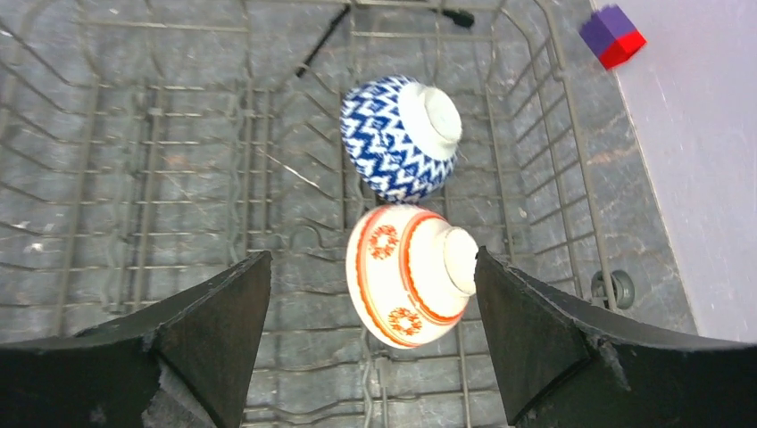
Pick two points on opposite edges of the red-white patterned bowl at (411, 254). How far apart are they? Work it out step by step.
True size ≈ 10.3 cm
Edge pixels: (405, 348), (414, 206)
Size in pixels = √((414 - 405)² + (348 - 206)²) = 142 px
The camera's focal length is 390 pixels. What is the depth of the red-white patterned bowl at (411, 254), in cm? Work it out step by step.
Depth = focal length · true size / size in pixels = 390 · 10.3 / 142 = 28.3 cm
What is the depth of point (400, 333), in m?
0.27
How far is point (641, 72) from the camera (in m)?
0.44
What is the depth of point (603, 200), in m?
0.39
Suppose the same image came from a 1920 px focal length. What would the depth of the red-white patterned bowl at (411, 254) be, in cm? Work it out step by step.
Depth = focal length · true size / size in pixels = 1920 · 10.3 / 142 = 139.3 cm
